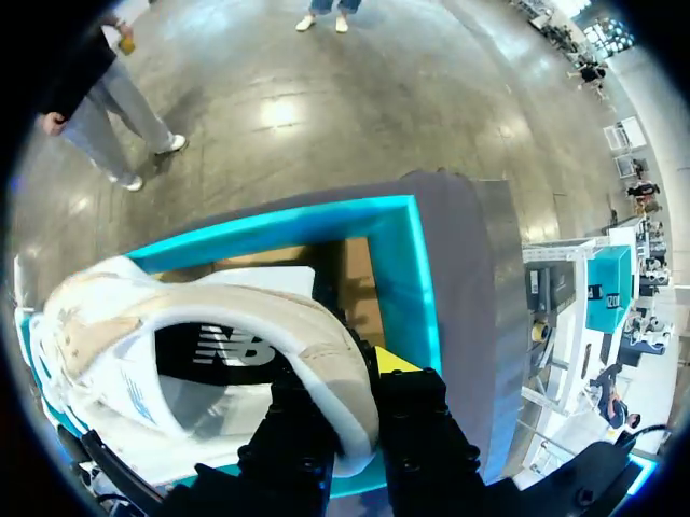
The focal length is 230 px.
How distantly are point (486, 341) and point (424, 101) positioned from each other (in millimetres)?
1511

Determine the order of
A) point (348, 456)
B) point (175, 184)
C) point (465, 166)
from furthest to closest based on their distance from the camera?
point (465, 166)
point (175, 184)
point (348, 456)

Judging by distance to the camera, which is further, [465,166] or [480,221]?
[465,166]

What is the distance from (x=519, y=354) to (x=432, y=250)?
0.326m

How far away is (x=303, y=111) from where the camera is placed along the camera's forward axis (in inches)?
40.44

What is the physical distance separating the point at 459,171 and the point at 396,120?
509mm

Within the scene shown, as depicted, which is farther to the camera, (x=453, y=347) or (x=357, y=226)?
(x=453, y=347)

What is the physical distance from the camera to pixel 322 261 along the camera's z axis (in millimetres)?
283

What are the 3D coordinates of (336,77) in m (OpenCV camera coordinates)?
(-0.147, -1.187, 1.061)

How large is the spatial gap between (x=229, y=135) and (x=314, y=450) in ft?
4.490

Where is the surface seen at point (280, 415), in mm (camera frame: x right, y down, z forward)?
(-29, 56, 67)

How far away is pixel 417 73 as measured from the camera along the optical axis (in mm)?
1188

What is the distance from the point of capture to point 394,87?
1142 mm

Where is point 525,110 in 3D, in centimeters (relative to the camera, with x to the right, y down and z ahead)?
(176.1, -164.7, 149.1)

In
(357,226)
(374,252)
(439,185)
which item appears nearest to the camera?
(357,226)

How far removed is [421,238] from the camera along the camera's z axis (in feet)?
0.549

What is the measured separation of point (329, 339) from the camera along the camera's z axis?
75 millimetres

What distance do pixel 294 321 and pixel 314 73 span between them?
157.7cm

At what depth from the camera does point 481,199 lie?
1.142 ft

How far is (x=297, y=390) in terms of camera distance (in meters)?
0.076

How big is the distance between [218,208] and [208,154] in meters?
0.335

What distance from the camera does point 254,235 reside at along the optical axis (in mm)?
166

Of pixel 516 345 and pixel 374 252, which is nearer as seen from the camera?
pixel 374 252
